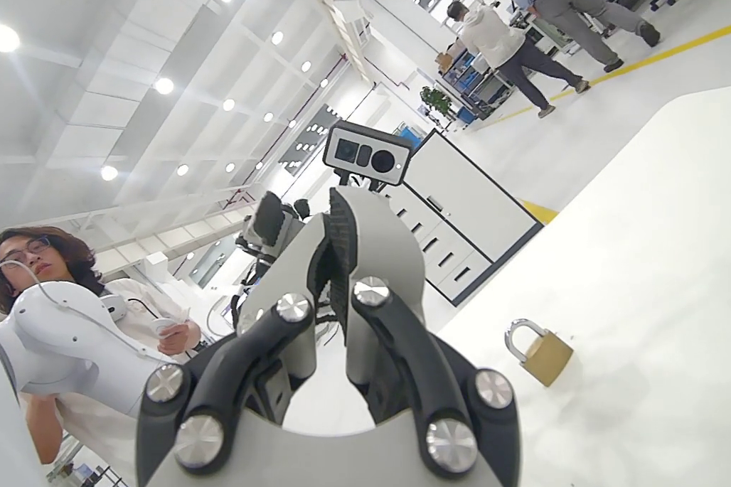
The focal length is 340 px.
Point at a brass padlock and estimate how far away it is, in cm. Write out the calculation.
Position in the image: (549, 354)
Edge pixels: (521, 365), (549, 331)
Apparent span = sqrt((549 - 521)**2 + (365 - 331)**2) = 44 px
Physical span ~ 4.3 cm
Depth = focal length * physical span / apparent span = 340 * 4.3 / 44 = 33.2 cm
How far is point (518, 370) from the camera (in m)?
0.36
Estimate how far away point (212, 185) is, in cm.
690.5
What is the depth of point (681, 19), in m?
2.60
